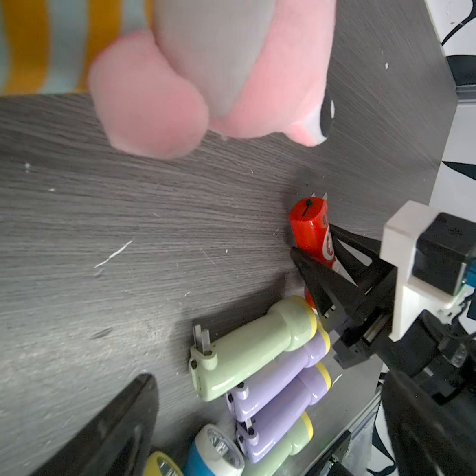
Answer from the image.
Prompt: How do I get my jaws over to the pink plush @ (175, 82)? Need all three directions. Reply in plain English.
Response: Estimate: 2.9 cm to the left, 8.9 cm up and 3.6 cm forward.

